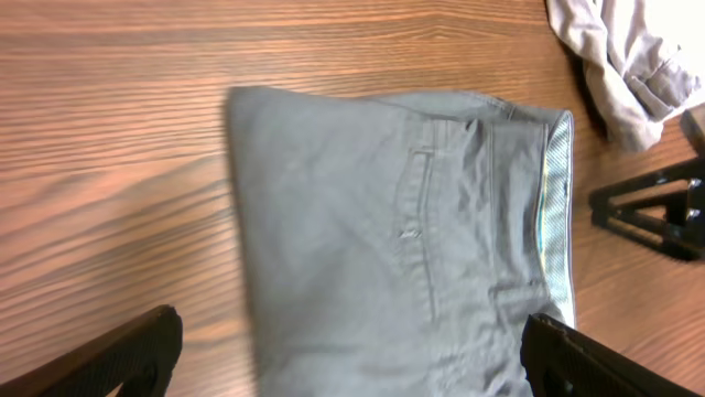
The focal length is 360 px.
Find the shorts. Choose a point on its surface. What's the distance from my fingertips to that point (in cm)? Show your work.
Where the fingertips would meet: pixel (350, 326), depth ≈ 9.5 cm
Shorts: pixel (387, 243), depth ≈ 28.6 cm
Ahead = object depth - fingertip depth = 28.6 - 9.5 = 19.1 cm
Right of the fingertips ≈ 2.7 cm
Down from the fingertips ≈ 0.1 cm
Straight-line distance = √(ahead² + right² + down²) = √(19.1² + 2.7² + 0.1²) = 19.3 cm
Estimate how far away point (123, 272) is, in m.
0.237
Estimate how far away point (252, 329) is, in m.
0.266
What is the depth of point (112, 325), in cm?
23.4
